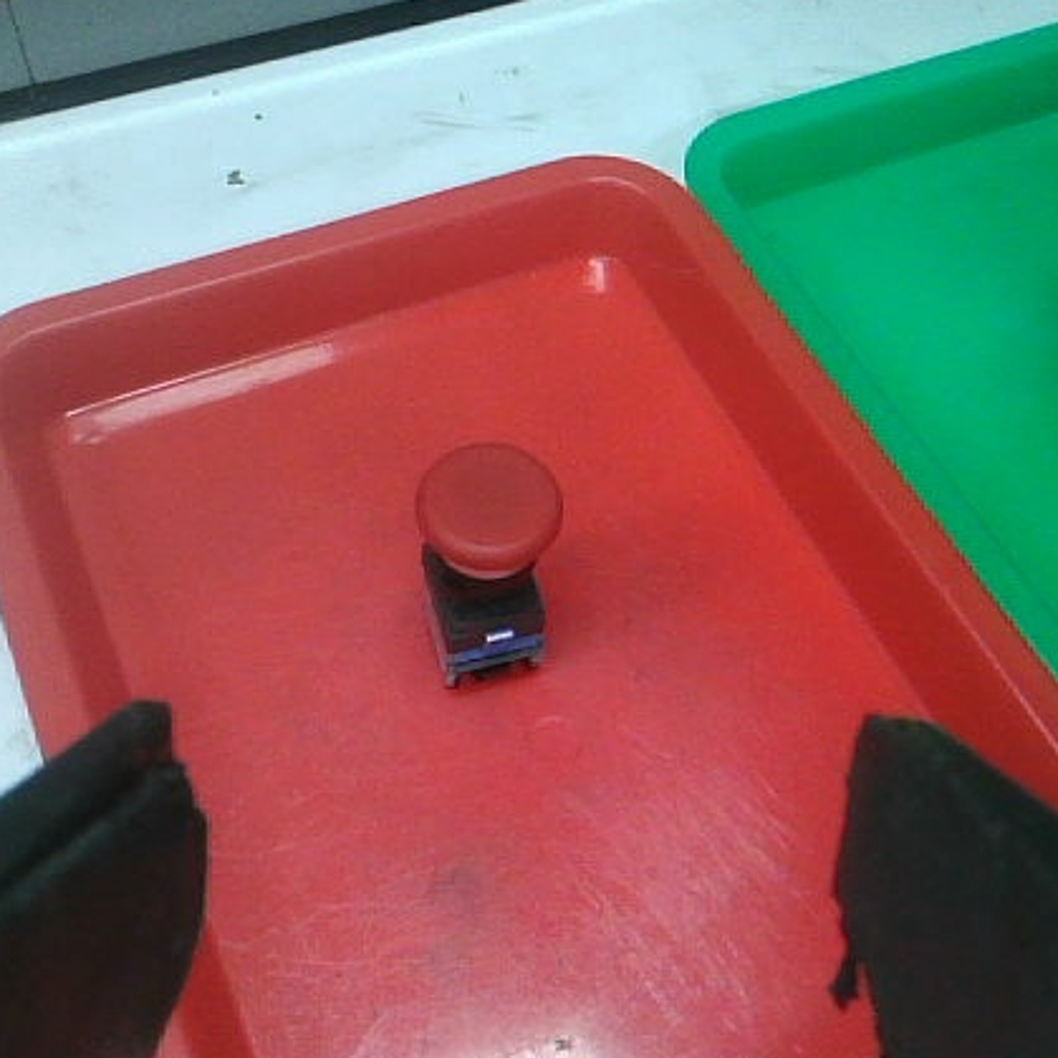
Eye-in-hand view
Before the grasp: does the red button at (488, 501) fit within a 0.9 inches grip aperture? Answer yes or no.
No
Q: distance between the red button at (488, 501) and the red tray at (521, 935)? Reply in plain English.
The real-world distance between the red button at (488, 501) and the red tray at (521, 935) is approximately 4.6 inches.
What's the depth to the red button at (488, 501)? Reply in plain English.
Measured from the camera, the red button at (488, 501) is 12.4 inches away.
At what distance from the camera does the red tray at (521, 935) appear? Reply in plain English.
From the lens, the red tray at (521, 935) is about 13.0 inches away.
